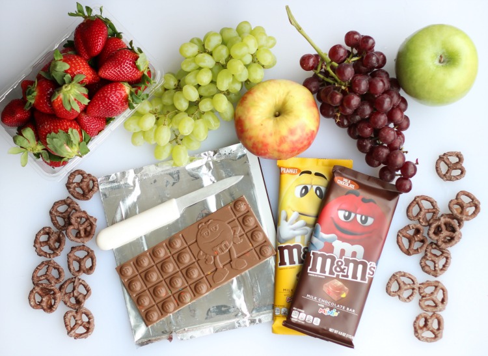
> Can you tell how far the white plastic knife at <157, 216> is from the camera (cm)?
about 68.1 cm
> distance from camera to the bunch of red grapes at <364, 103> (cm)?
about 63.6 cm
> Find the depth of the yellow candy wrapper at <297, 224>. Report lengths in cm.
about 68.8 cm
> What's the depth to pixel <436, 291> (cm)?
about 68.8 cm
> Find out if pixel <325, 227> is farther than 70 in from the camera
no
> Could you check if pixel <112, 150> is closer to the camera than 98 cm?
yes
